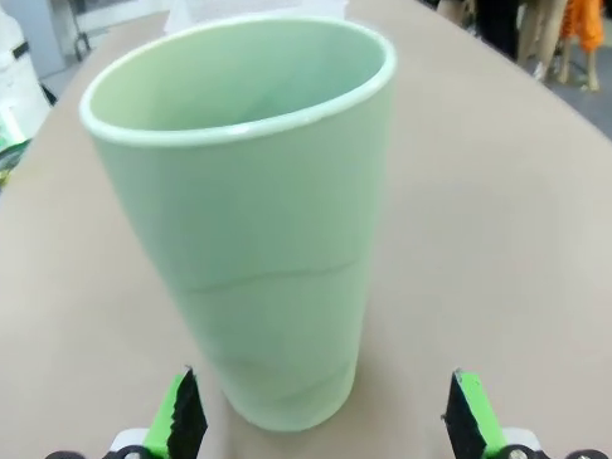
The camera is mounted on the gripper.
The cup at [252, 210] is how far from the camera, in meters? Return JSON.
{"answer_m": 0.102}
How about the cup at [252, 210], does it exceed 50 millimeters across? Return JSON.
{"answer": true}
